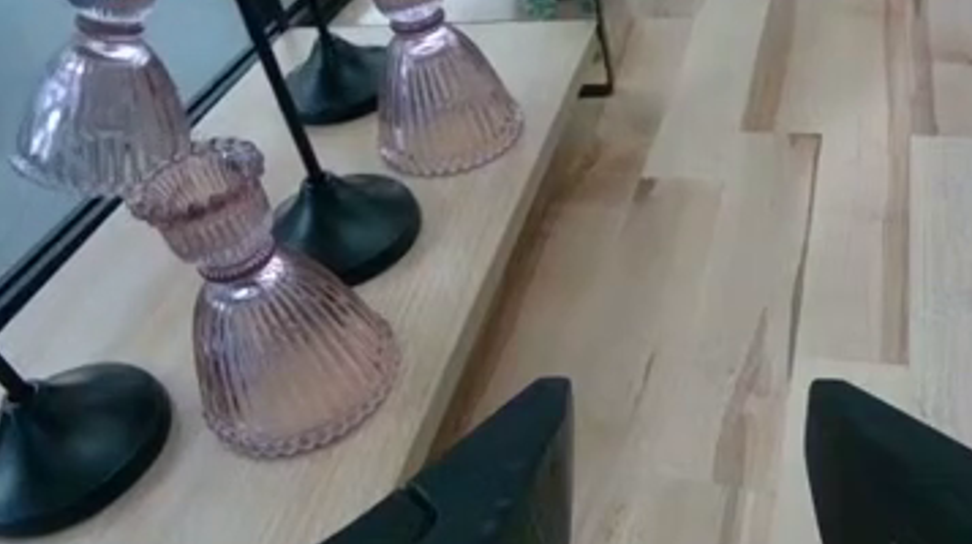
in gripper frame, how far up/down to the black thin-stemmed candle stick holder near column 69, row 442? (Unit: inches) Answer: 3.8 inches down
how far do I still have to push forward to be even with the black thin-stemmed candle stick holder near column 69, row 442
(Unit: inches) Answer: 5.8 inches
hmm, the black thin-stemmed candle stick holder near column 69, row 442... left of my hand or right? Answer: left
